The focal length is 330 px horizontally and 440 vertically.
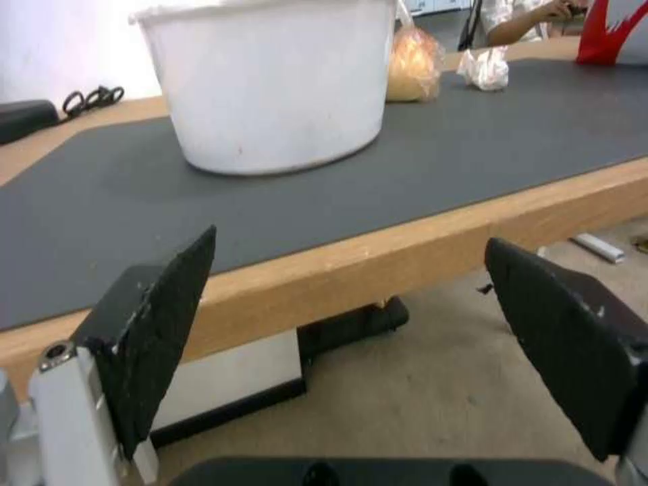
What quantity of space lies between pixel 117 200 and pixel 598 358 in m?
0.27

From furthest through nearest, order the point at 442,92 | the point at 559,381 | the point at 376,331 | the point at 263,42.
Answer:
the point at 376,331, the point at 442,92, the point at 263,42, the point at 559,381

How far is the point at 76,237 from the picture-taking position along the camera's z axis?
0.637ft

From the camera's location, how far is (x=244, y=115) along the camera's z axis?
0.22 m

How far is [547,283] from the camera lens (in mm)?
88

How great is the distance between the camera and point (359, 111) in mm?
249

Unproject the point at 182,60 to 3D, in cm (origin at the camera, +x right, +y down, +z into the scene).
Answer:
(-9.3, -9.1, 21.5)

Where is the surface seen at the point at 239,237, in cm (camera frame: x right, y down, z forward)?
(-4.6, -0.3, 18.2)

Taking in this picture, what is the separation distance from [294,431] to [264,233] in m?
0.93

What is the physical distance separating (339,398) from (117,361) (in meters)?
1.08

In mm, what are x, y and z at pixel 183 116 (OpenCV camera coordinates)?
(-104, -72, 244)

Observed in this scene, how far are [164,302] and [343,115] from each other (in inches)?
7.11

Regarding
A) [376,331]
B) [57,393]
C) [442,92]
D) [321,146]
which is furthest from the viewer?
[376,331]

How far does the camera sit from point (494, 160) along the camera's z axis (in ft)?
0.77

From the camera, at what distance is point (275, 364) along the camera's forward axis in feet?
3.53

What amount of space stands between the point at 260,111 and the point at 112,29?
0.62 metres

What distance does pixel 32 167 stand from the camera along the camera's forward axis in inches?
12.35

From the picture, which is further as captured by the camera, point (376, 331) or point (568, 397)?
point (376, 331)

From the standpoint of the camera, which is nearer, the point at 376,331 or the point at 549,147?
the point at 549,147

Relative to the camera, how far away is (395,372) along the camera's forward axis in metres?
1.14

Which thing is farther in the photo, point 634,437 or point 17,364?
point 17,364

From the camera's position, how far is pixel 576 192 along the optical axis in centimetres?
19.4

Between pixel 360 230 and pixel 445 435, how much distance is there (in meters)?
0.94
